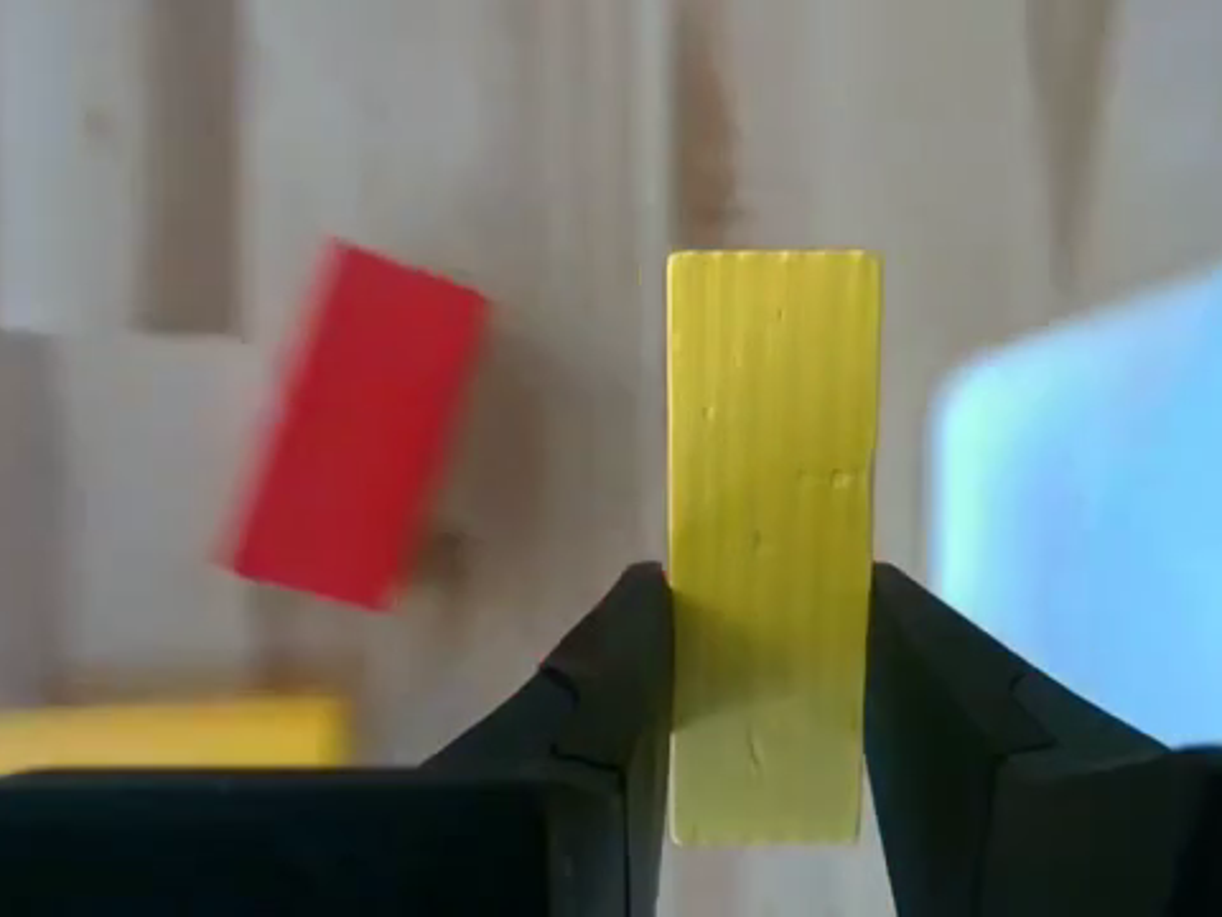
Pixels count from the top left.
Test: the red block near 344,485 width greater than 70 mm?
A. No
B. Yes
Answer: A
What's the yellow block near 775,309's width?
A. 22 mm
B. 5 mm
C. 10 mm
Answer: A
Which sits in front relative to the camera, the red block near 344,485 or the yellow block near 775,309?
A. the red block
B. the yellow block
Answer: B
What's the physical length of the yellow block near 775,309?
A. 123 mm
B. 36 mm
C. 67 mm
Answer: C
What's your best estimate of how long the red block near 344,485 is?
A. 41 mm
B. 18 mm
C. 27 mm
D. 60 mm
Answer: D
